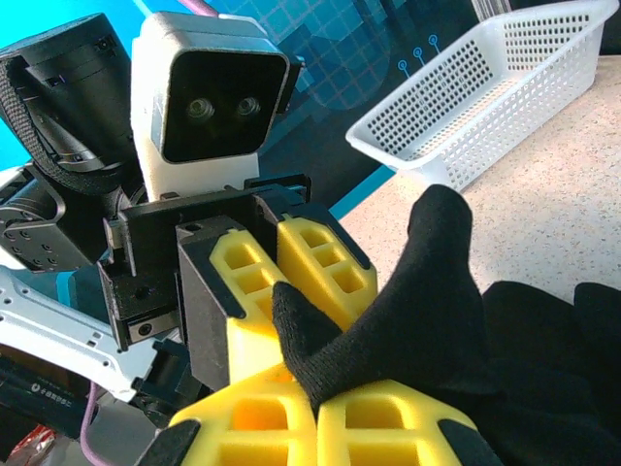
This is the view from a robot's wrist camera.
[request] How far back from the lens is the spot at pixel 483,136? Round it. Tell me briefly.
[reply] Around 50 cm.
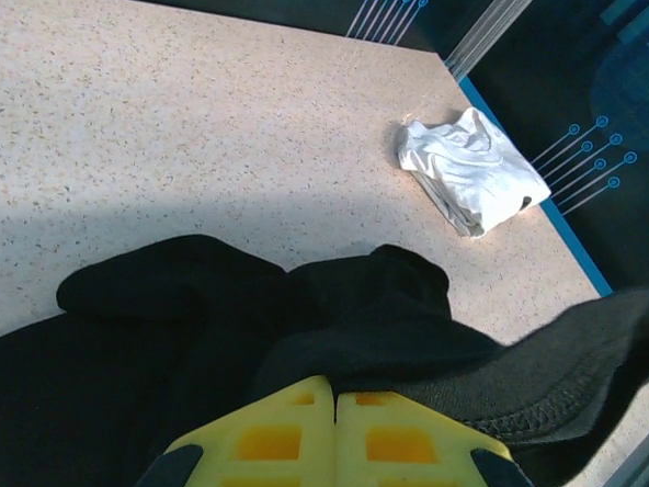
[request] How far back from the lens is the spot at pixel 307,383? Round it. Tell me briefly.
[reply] Around 8 cm.
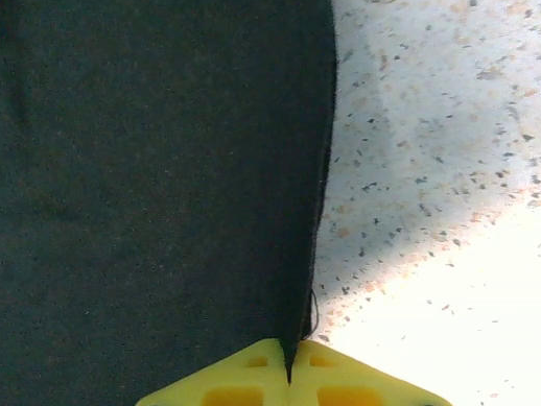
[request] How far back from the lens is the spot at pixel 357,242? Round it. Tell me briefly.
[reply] Around 15 cm.
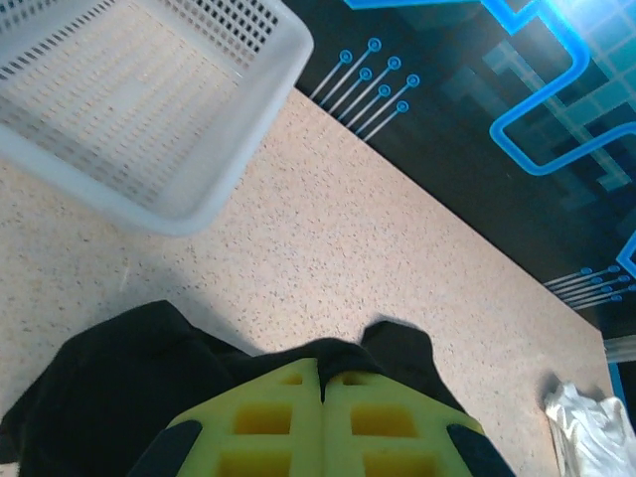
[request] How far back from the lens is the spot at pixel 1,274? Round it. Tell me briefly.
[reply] Around 29 cm.
